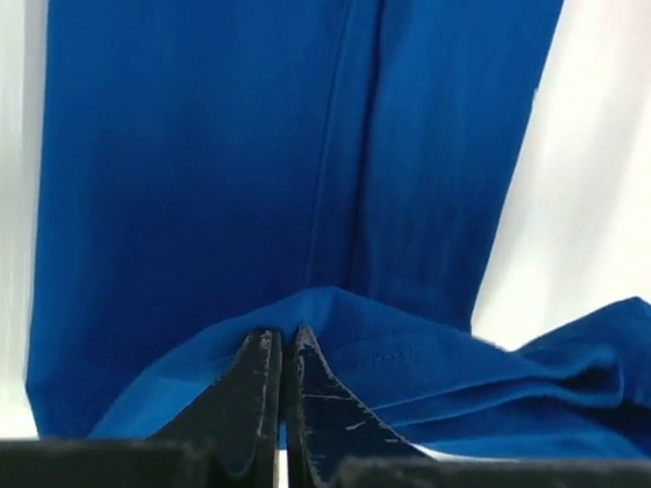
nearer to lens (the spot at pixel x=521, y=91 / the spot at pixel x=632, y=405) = the spot at pixel x=632, y=405
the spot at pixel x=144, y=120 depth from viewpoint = 0.20 m
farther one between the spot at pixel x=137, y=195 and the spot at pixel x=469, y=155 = the spot at pixel x=469, y=155
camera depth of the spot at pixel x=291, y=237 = 0.25 m
